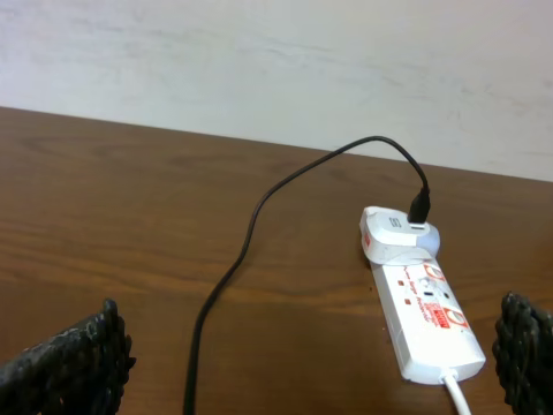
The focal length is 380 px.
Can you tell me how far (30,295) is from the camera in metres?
0.312

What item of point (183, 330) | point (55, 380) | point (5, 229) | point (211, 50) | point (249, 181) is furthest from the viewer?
point (211, 50)

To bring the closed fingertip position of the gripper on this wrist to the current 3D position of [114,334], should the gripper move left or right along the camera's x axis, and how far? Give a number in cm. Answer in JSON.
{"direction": "left", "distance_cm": 4.5}

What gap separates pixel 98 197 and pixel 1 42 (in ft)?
1.028

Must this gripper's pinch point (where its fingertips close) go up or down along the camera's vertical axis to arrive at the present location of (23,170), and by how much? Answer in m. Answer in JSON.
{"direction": "up", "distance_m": 0.080}

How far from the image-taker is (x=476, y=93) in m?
0.562

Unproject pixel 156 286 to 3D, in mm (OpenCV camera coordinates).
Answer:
(-103, 68, 331)

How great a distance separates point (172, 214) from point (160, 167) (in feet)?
0.382

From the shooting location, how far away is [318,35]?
1.752 feet

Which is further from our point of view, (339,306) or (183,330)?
(339,306)

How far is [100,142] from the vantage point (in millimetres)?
564

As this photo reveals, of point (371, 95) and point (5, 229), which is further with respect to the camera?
point (371, 95)

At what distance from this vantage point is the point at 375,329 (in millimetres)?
309

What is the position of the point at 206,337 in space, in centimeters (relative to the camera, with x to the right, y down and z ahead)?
(-5.3, 9.9, 29.1)

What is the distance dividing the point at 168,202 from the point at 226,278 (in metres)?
0.147

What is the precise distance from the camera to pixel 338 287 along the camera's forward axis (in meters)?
0.348

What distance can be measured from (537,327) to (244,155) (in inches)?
20.43

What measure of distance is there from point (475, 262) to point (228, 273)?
271 millimetres

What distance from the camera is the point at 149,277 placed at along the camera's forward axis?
340 millimetres

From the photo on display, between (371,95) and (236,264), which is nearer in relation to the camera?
(236,264)

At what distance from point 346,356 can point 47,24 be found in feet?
1.912

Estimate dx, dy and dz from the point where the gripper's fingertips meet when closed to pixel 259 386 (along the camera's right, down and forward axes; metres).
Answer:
(-0.018, 0.089, 0.165)

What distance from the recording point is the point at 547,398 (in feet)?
0.254

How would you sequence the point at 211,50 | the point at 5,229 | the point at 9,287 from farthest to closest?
the point at 211,50, the point at 5,229, the point at 9,287

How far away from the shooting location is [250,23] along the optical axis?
0.530m

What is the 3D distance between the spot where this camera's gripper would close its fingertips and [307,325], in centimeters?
22.3

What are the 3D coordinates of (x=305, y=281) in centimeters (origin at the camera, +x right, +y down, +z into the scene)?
(2.8, 7.0, 35.2)
